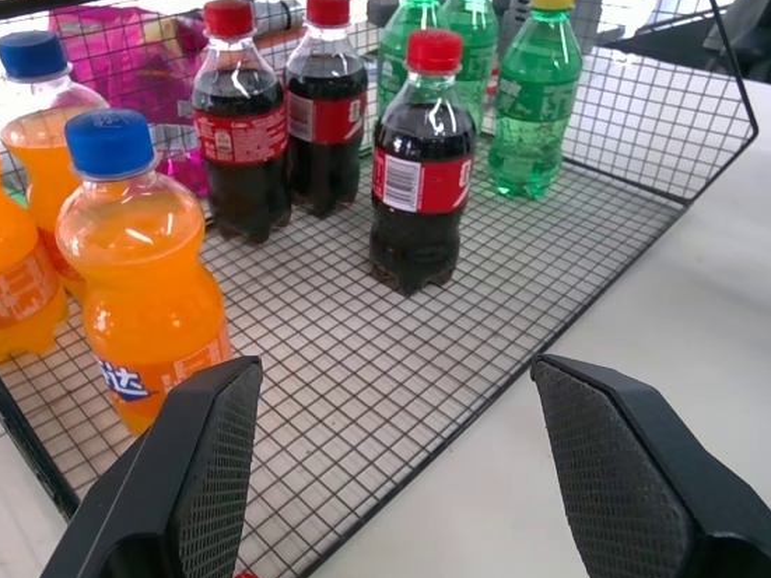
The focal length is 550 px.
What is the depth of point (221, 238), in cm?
41.9
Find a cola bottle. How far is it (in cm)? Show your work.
Position in the image: (420, 156)
Edges: (410, 295), (437, 29)
Apparent span = √((437 - 410)² + (295 - 29)²) = 267 px
Physical span ≈ 16.0 cm
Depth = focal length · physical span / apparent span = 550 · 16.0 / 267 = 33.0 cm
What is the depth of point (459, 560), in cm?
23.6
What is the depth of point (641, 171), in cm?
50.0
